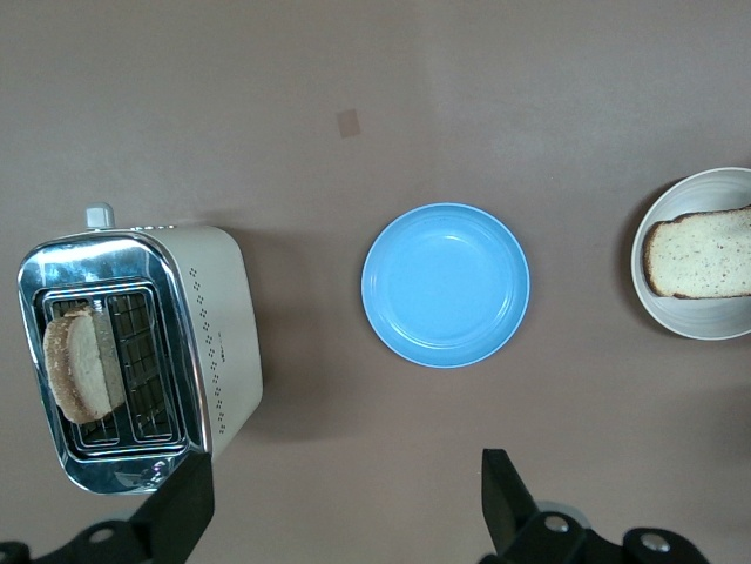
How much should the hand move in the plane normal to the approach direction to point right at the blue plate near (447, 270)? 0.093 meters right, then 0.048 meters up
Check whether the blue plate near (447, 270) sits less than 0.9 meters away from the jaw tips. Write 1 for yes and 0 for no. 1
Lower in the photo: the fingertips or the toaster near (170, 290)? the fingertips
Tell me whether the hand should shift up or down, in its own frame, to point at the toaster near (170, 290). up
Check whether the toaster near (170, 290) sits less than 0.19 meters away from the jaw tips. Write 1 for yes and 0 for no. 0
